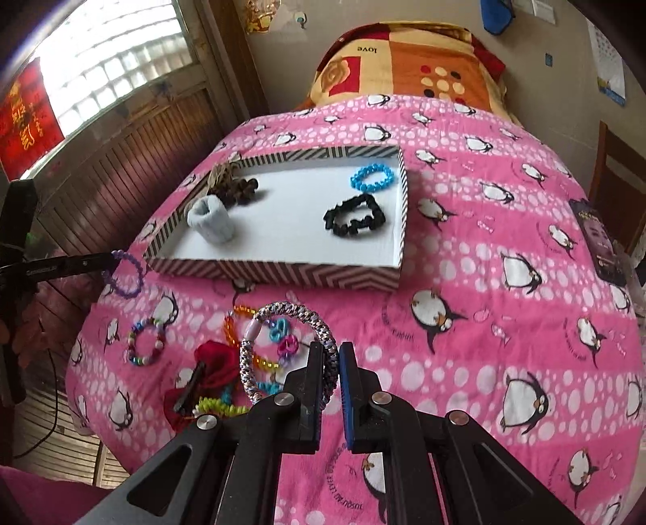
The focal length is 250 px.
[request] Estimate the camera's range to the point at (386, 279).
[reply] about 20.3 cm
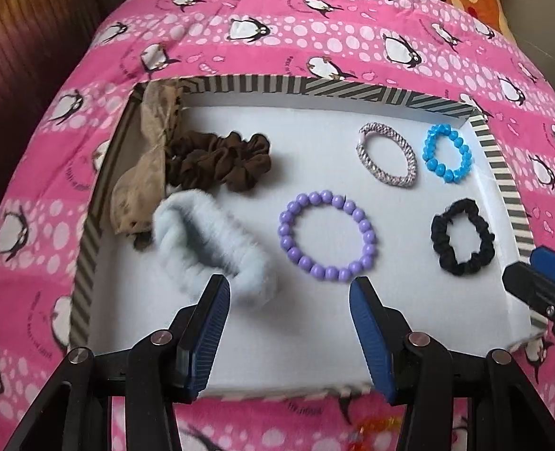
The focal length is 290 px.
[request] Estimate the camera's range to the point at (119, 357).
[reply] about 7.4 cm
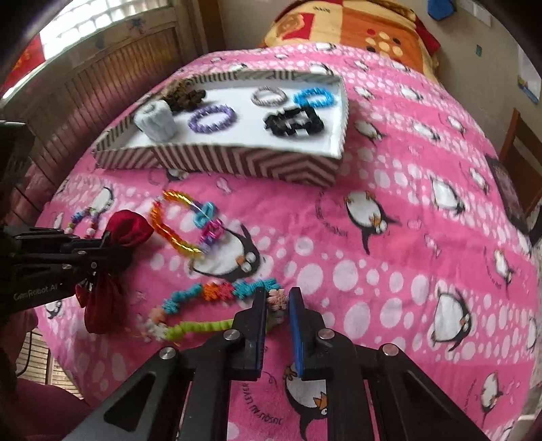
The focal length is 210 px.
[request] Estimate the camera's range to the point at (297, 76).
[reply] about 25.9 cm
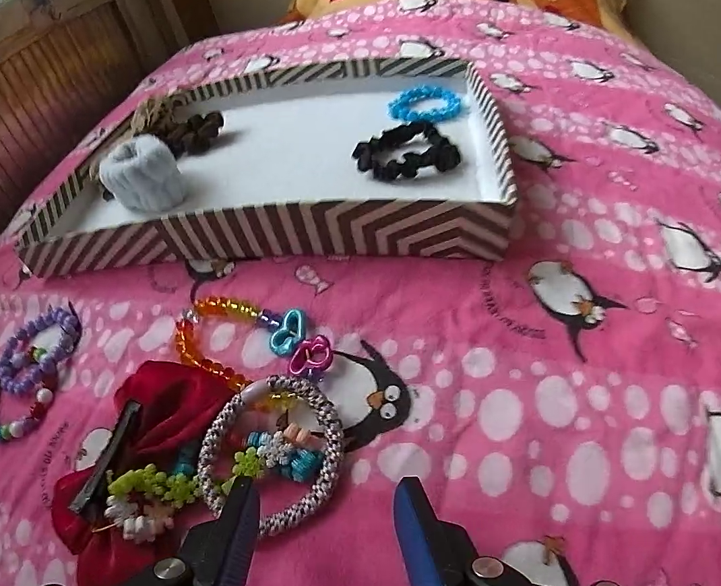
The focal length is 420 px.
[request] Estimate the camera's range to the point at (79, 357).
[reply] about 19.8 cm
